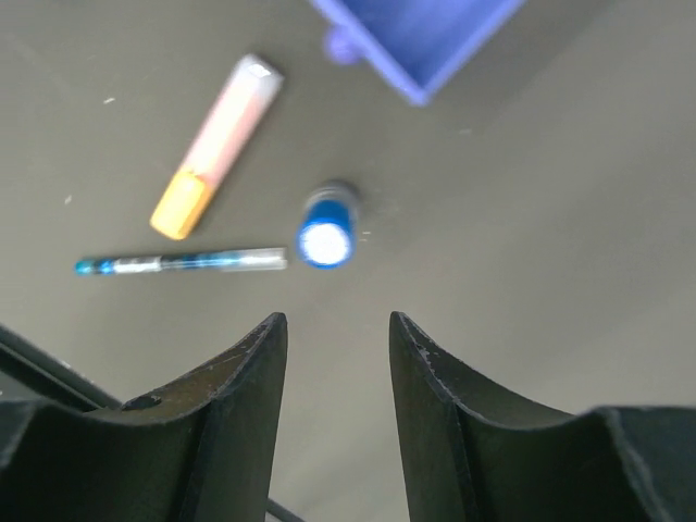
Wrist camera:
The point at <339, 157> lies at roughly 25 centimetres from the camera.
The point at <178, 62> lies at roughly 23 centimetres from the camera.
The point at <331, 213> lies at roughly 21 centimetres from the camera.
